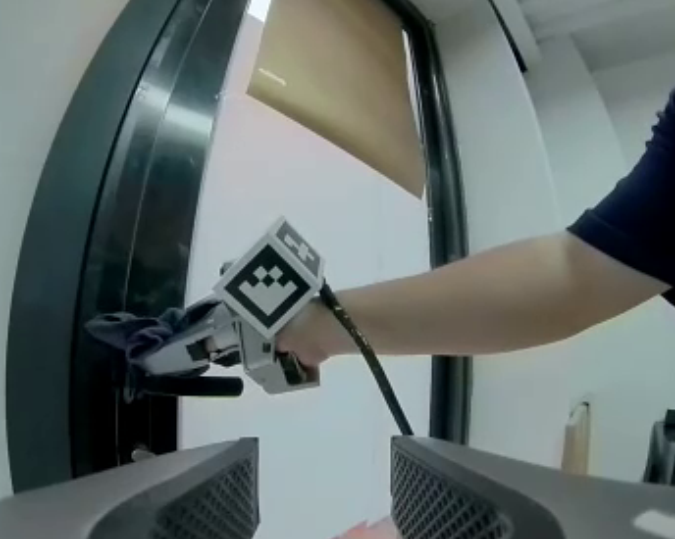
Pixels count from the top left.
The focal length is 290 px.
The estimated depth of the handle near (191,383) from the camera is 28 cm.
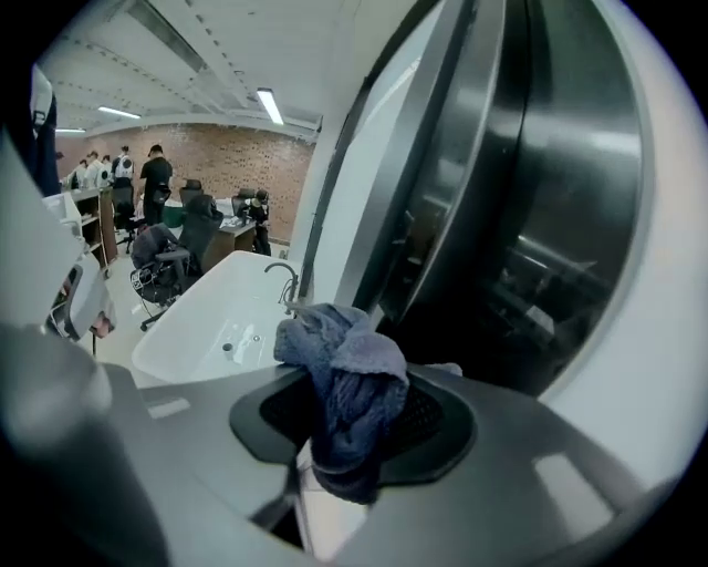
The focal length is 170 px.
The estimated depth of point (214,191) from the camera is 281 cm.
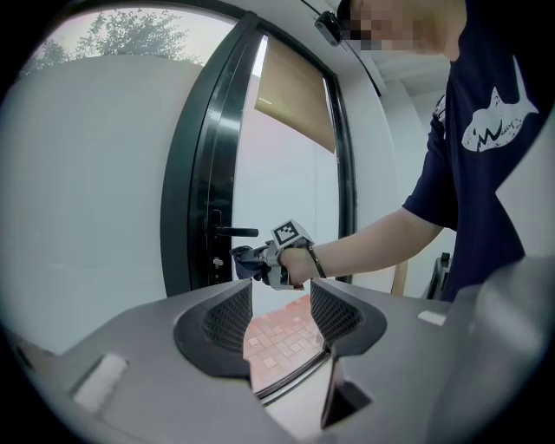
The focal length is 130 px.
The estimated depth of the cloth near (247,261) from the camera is 34 cm.
